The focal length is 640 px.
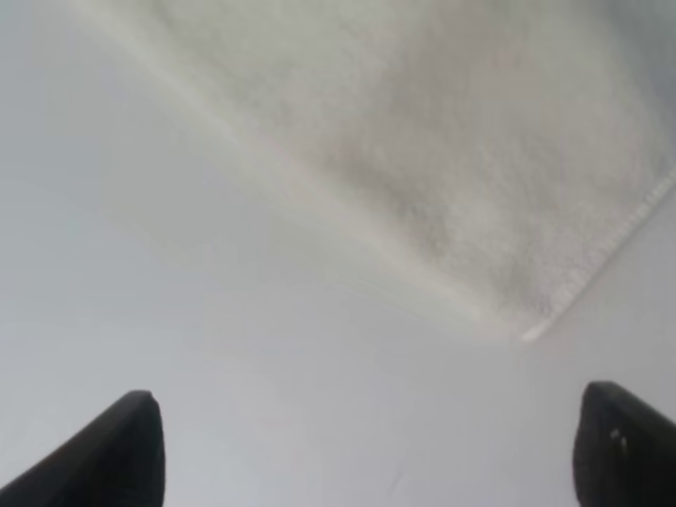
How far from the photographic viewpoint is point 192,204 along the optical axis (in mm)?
283

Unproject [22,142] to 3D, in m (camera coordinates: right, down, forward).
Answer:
(-0.141, -0.049, 0.291)

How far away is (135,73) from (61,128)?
0.042 metres

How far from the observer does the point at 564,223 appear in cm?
26.6

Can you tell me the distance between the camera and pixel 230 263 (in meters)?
0.282

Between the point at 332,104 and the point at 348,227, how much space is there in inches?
2.07

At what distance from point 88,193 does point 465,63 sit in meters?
0.173

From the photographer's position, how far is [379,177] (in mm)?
271

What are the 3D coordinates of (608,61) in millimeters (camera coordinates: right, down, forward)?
(109, -76, 261)

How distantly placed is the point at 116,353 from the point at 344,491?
118 mm

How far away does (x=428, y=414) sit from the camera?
27.3cm

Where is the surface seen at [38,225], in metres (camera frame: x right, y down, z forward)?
(-0.134, -0.011, 0.292)

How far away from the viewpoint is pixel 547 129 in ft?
0.870

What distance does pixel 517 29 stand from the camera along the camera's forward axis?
0.264 meters

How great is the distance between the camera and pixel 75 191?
289 mm

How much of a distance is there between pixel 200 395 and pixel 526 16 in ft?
0.694

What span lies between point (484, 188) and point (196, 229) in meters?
0.125

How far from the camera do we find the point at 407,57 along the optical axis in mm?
268
